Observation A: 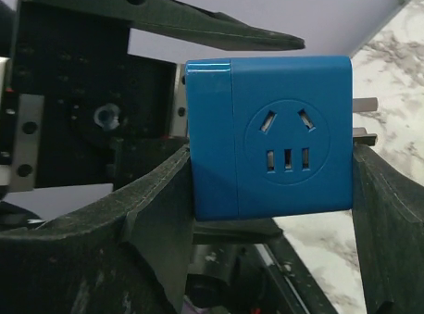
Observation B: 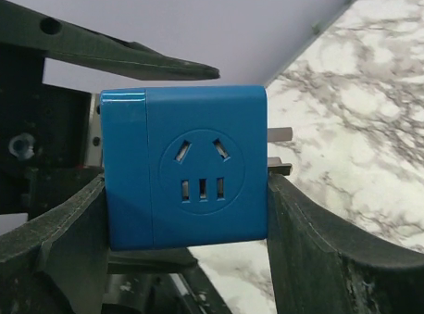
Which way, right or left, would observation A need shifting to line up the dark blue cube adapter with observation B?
left

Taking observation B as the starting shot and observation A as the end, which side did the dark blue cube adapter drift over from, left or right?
left

